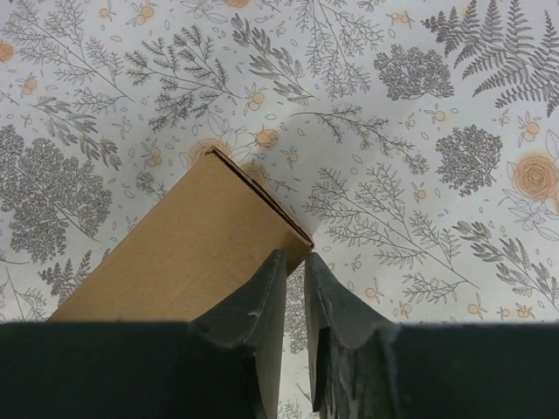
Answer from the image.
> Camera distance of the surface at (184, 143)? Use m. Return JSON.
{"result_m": 0.351}
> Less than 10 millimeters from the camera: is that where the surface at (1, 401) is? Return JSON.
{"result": false}
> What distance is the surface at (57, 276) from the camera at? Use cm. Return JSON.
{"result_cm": 35.4}
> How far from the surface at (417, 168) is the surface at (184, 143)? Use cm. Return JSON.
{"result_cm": 21.1}
